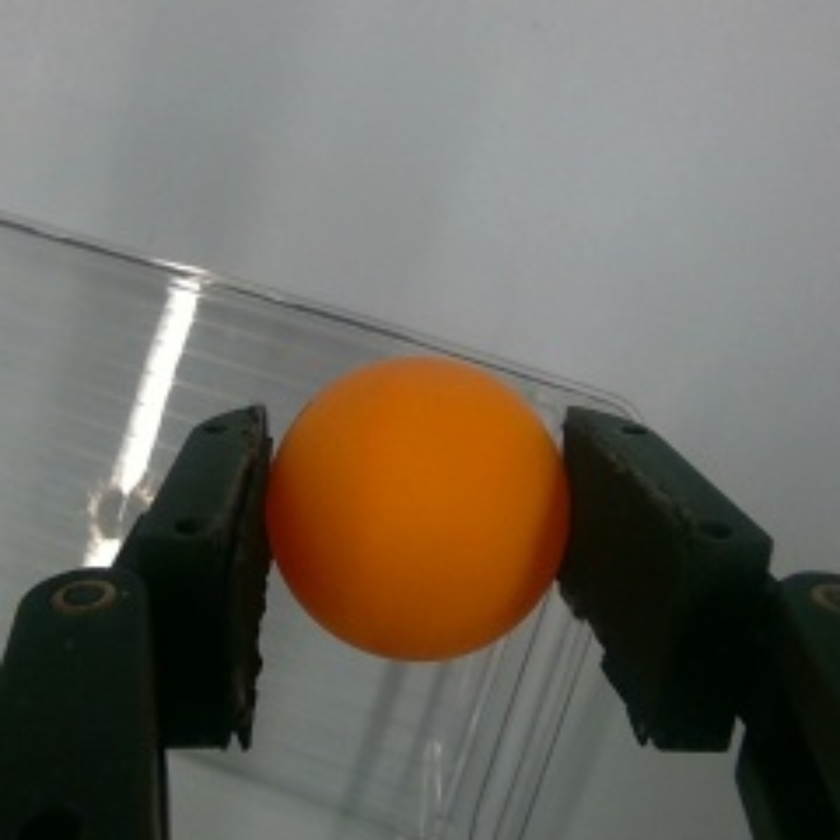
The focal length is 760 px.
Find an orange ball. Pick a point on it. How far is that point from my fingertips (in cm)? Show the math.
Where the fingertips would meet: pixel (414, 470), depth: about 11.4 cm
Orange ball: pixel (418, 509), depth: about 7.8 cm
Ahead = object depth - fingertip depth = 7.8 - 11.4 = -3.6 cm
Right of the fingertips: about -0.3 cm
Down from the fingertips: about 0.2 cm
Total distance = sqrt(ahead^2 + right^2 + down^2) = sqrt((-3.6)^2 + (-0.3)^2 + 0.2^2) = 3.6 cm
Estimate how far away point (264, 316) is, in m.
0.24
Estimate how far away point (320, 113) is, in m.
0.23
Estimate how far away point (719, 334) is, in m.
0.22
